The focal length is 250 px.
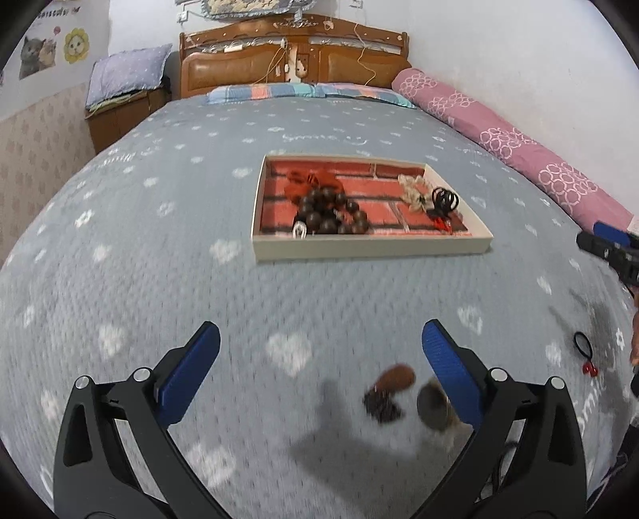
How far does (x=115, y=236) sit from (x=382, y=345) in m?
0.391

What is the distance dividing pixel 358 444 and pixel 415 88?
70.68 inches

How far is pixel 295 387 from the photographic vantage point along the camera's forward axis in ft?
0.586

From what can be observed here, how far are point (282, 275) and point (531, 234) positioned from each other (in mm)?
498

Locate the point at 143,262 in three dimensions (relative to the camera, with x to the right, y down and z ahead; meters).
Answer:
(-0.221, 0.011, 0.253)

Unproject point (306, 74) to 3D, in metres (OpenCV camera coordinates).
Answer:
(-0.090, -1.291, 1.429)

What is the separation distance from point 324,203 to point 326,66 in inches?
66.60

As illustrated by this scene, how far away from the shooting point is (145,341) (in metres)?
0.183

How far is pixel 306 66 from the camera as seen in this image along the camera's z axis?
4.583 feet

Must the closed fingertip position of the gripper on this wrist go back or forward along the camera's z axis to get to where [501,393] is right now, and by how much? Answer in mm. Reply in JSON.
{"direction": "back", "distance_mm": 79}

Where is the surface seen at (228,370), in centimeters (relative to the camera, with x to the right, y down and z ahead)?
(-7.7, 9.8, 18.2)

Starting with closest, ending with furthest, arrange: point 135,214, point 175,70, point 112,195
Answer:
point 135,214 < point 112,195 < point 175,70

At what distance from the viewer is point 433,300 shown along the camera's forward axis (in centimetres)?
25.2

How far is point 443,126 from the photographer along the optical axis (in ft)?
3.334

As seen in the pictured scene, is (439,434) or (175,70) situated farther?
(175,70)

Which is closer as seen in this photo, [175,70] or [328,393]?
[328,393]

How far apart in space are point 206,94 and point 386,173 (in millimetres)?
1470

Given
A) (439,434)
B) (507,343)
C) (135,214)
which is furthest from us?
(135,214)

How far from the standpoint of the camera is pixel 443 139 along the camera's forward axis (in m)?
0.784

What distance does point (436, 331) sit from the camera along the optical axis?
9.5 cm

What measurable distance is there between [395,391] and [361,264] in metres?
0.150

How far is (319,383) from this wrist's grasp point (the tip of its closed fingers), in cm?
8.8

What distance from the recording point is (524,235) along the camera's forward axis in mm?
364

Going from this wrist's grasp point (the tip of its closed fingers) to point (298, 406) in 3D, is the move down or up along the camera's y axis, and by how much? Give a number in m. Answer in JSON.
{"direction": "down", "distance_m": 0.084}

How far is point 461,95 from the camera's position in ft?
3.477

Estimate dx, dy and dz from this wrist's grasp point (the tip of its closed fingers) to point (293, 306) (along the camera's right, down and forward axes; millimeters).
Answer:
(-25, 16, 106)

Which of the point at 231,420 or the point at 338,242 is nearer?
the point at 231,420
